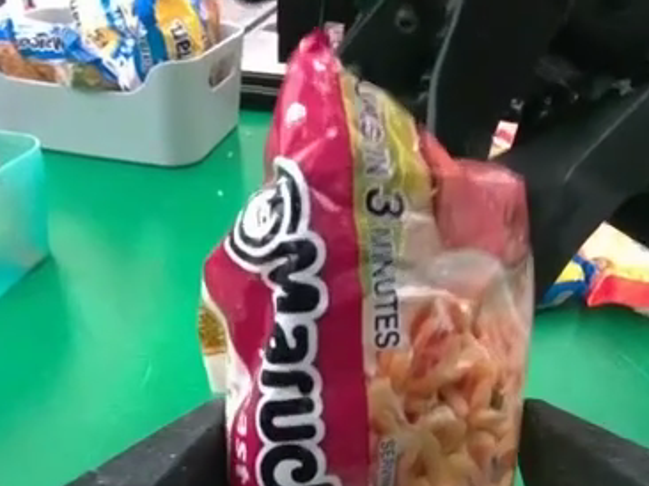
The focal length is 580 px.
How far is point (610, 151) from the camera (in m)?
0.118
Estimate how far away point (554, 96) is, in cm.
13.4
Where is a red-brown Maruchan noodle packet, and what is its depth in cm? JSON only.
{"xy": [364, 323], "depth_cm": 8.5}
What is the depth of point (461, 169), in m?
0.090
